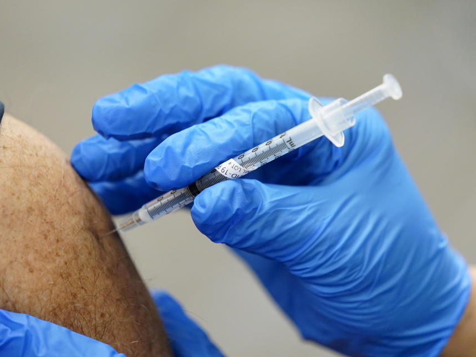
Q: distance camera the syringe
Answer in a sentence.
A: From where the picture was taken, the syringe is about 221 millimetres away.
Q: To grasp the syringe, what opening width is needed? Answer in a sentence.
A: The real width of the syringe is roughly 7 millimetres.
